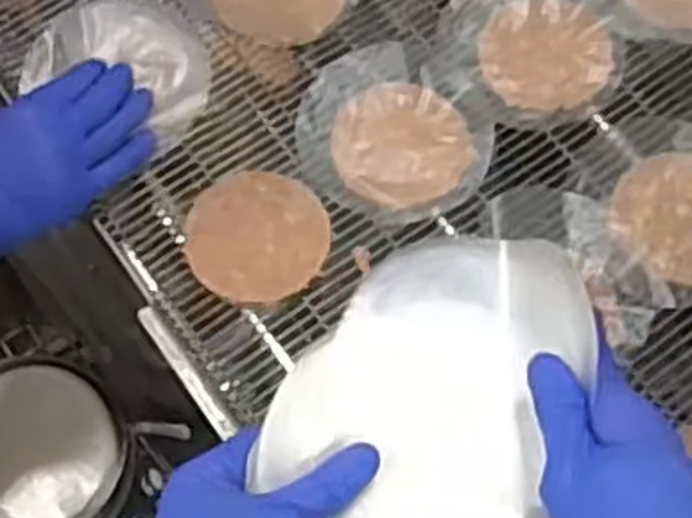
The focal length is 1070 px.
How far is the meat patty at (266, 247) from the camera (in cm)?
63.9
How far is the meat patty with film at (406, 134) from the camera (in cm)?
67.0
